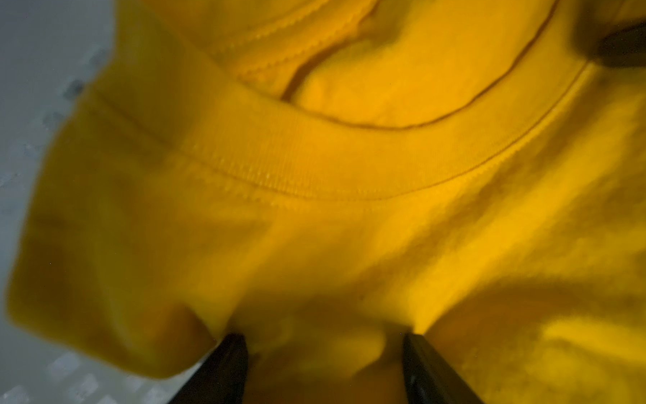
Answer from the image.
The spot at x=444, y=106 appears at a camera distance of 7.8 cm.
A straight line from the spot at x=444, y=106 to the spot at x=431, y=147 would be 1.3 cm long.
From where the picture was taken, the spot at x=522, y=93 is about 8.0 cm away.
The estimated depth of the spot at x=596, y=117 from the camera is 8.1 cm.
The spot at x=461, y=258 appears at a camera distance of 8.9 cm.
